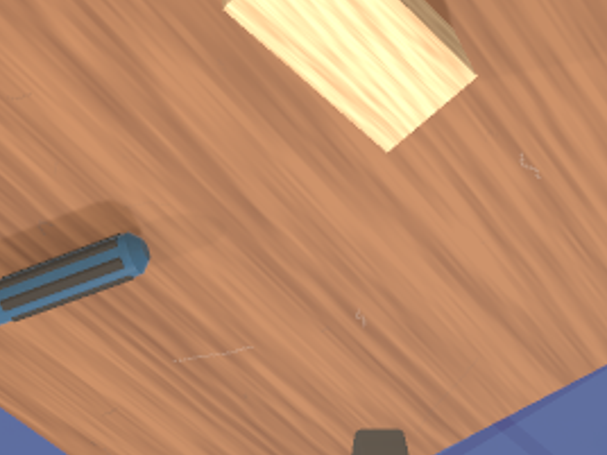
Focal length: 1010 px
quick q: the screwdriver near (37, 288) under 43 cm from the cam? yes
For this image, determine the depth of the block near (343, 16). 19.5 cm
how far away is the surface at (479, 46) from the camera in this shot 22.6 cm
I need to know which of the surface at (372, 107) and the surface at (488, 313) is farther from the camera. the surface at (488, 313)
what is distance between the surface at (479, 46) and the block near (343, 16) 4.4 cm
